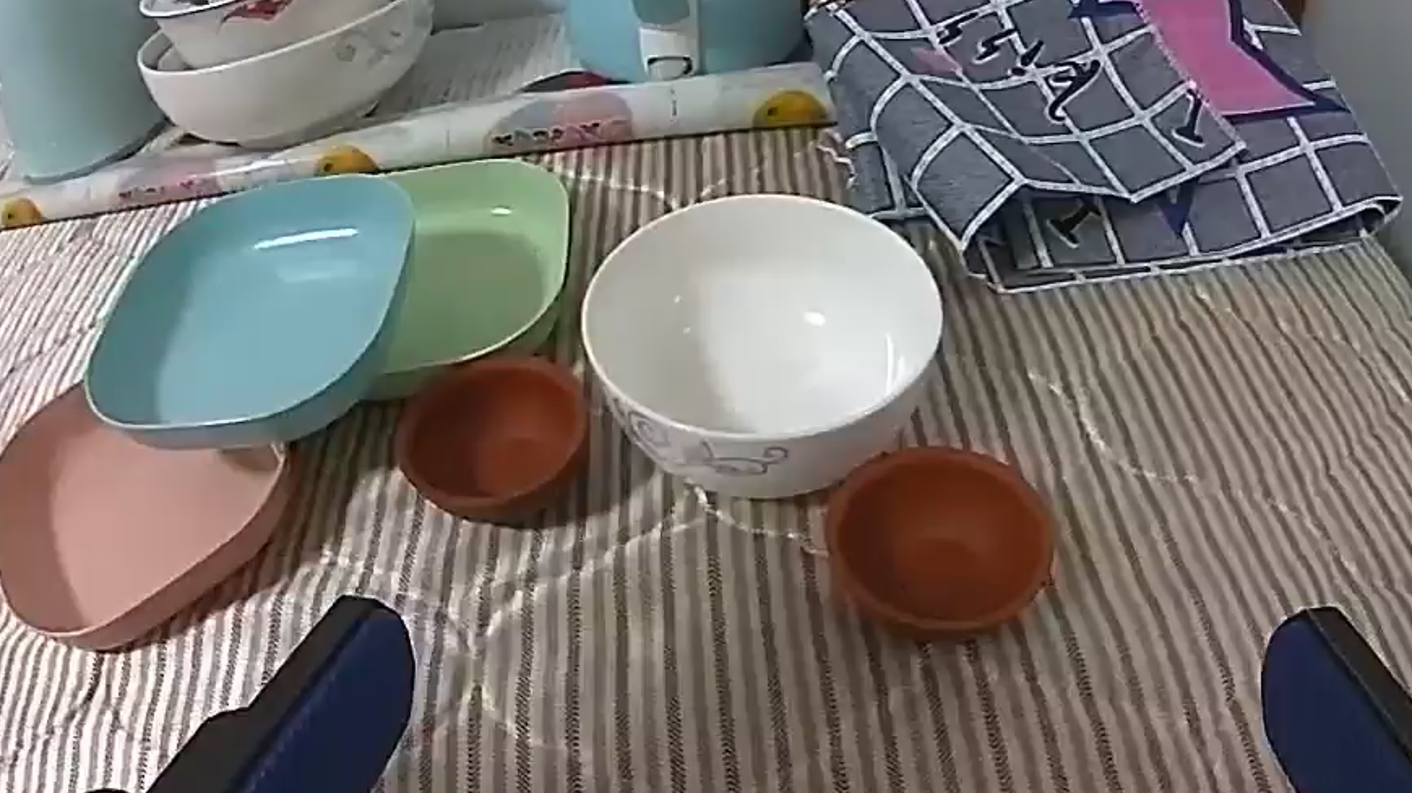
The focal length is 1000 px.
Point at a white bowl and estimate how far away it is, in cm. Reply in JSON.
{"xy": [760, 334], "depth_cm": 38.4}
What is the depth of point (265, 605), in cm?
30.3
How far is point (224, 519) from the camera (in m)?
0.325
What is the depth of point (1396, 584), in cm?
31.7
